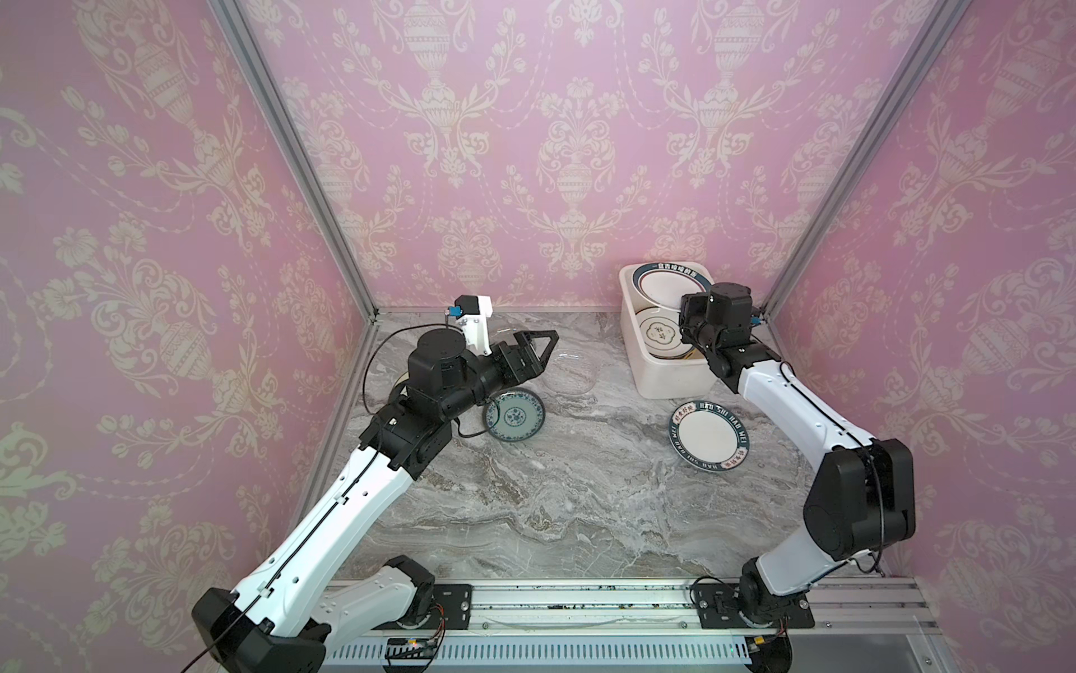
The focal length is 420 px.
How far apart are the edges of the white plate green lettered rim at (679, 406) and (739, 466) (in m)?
0.181
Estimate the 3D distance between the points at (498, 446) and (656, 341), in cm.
50.0
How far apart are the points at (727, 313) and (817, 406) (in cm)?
19.4
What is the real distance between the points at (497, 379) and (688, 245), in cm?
75.1
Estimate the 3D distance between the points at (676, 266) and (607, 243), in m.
0.217
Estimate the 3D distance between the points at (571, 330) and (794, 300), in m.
0.631
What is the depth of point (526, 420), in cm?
100.3
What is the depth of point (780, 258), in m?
1.137
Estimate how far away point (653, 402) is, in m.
1.035
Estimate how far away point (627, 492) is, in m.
0.892
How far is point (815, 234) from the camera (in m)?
1.034
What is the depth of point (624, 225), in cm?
104.9
